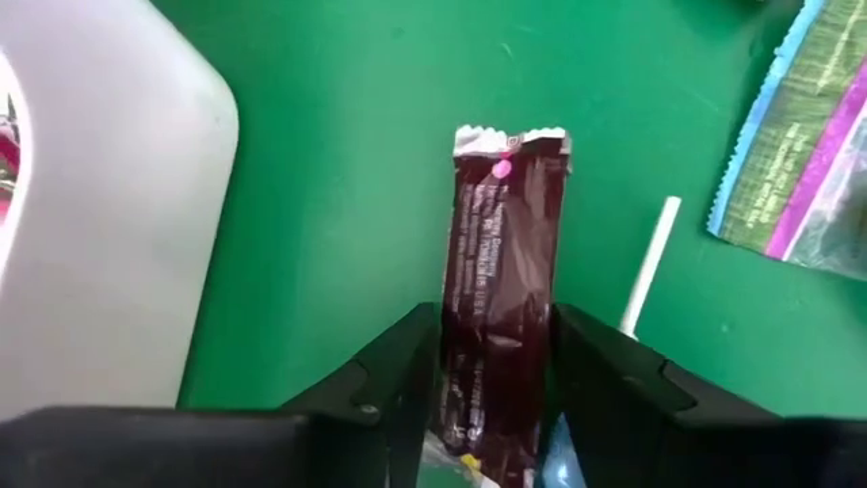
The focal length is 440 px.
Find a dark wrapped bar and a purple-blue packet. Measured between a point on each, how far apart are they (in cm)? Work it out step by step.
Dark wrapped bar: pixel (501, 232), depth ≈ 10.1 cm
Purple-blue packet: pixel (801, 149), depth ≈ 10.5 cm
Gap in the image plane ≈ 7.6 cm
Depth gap = 10.5 - 10.1 = 0.4 cm
Distance = √(gap in the image plane² + depth gap²) = √(7.6² + 0.4²) = 7.6 cm
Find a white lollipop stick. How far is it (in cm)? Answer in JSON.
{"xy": [650, 258], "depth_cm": 10.8}
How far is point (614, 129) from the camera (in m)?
0.115
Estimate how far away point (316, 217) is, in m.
0.122
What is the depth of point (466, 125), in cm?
11.9
